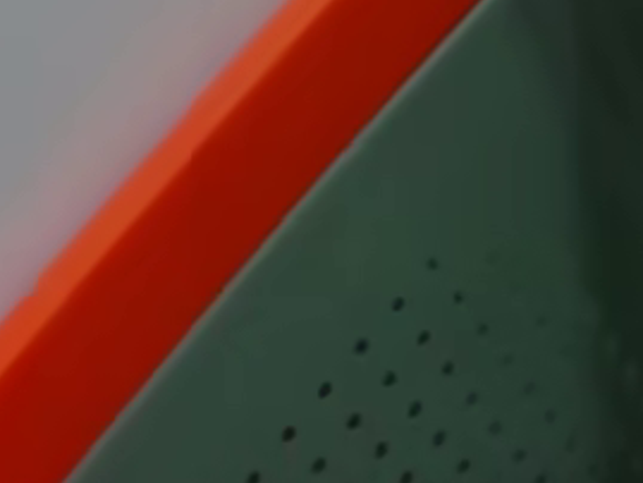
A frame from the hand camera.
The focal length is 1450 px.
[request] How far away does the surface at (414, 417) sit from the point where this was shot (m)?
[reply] 0.265 m.
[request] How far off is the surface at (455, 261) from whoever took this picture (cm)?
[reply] 26.0 cm.
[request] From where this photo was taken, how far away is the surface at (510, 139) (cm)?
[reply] 25.9 cm.
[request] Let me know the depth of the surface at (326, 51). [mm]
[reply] 232 mm.
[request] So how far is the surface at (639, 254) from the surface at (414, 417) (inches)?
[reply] 2.3 in.
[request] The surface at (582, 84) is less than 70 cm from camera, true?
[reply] Yes.
